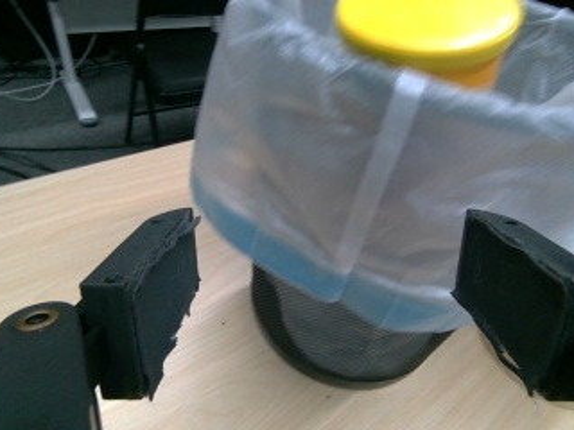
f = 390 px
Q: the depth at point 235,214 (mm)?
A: About 224 mm
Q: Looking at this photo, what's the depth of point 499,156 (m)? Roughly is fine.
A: About 0.15 m
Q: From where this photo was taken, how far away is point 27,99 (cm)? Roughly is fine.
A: About 180 cm
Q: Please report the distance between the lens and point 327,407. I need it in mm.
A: About 317 mm
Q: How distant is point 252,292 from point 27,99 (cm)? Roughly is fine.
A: About 194 cm
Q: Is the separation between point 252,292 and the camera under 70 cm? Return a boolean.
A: True
